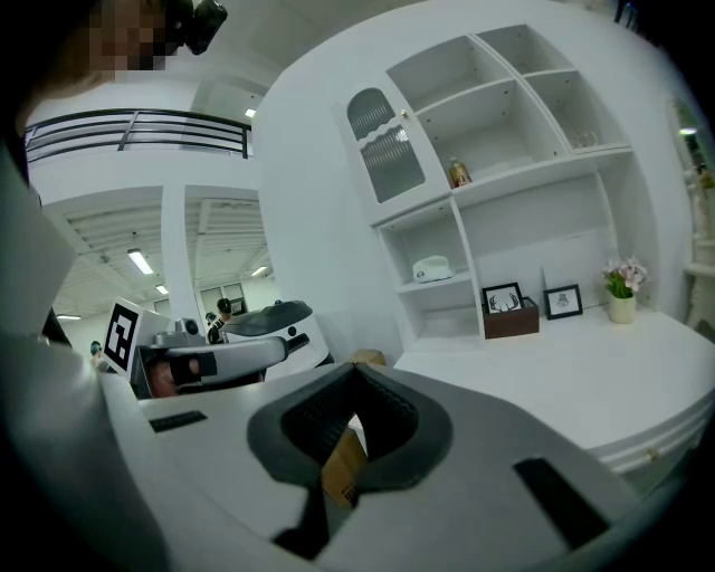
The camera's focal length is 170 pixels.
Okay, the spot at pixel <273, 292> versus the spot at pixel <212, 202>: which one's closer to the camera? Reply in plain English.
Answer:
Looks like the spot at pixel <212, 202>.
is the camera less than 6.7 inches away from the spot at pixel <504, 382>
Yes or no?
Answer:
No
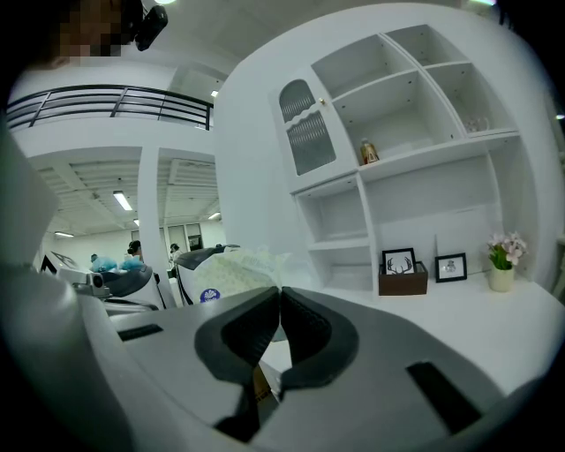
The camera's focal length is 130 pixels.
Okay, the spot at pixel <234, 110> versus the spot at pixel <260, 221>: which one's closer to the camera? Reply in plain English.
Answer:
Looks like the spot at pixel <260, 221>.
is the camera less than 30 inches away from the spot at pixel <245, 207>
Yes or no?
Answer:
No
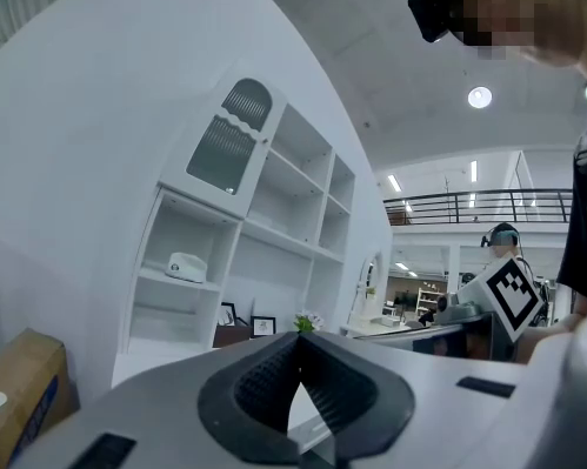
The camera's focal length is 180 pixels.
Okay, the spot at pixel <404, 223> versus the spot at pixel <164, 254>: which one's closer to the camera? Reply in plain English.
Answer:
Looks like the spot at pixel <164, 254>.
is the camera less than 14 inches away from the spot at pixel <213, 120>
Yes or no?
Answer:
No
